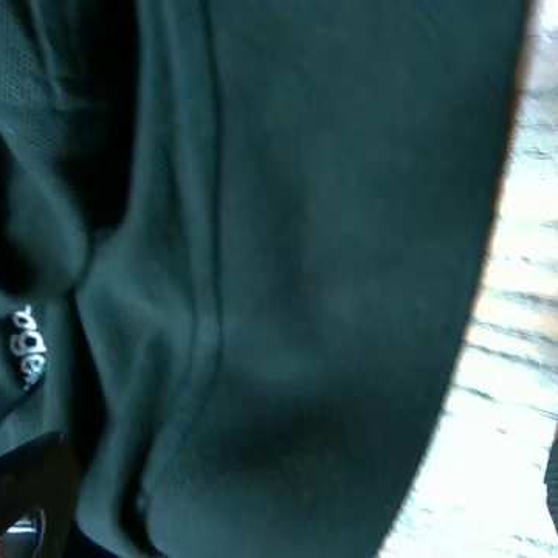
Is the black garment near (194, 172) located at the right of the gripper, in this picture?

No.

Tell me whether the jaws would still fall short of the black garment near (194, 172) once pushed 1.7 inches along their axis.

No.

How much do I need to move up or down, in my own frame, to center the gripper on the black garment near (194, 172)?

Up: 1.9 inches.

